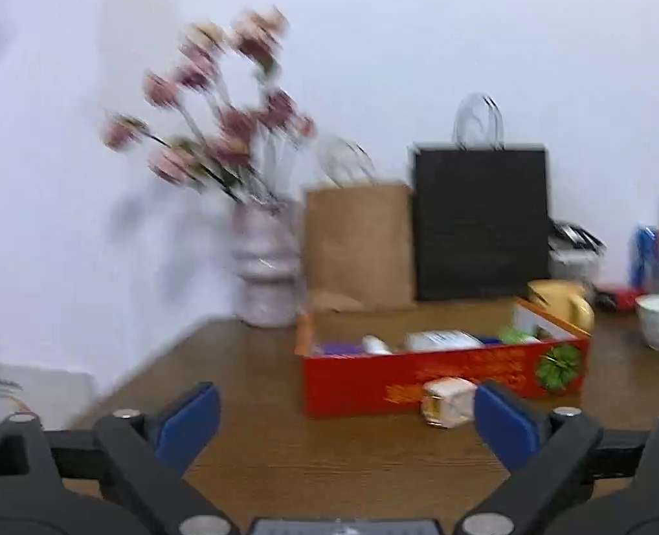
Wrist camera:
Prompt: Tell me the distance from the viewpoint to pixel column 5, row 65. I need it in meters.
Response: 0.983

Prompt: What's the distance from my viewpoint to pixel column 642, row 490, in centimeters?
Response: 5.9

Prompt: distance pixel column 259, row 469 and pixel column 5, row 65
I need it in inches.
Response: 47.9

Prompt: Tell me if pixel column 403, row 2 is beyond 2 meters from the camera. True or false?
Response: false

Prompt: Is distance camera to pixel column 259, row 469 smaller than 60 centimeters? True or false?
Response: true

